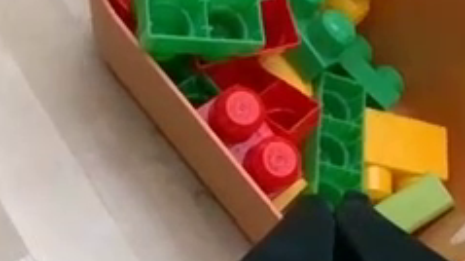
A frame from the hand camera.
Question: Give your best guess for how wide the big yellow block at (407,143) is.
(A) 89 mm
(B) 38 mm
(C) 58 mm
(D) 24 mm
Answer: (B)

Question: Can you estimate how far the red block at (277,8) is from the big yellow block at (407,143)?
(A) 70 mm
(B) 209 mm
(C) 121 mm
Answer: (C)

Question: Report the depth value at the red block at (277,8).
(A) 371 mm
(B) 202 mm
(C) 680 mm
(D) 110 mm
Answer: (A)

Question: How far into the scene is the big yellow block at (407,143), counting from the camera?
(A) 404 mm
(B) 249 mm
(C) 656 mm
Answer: (A)

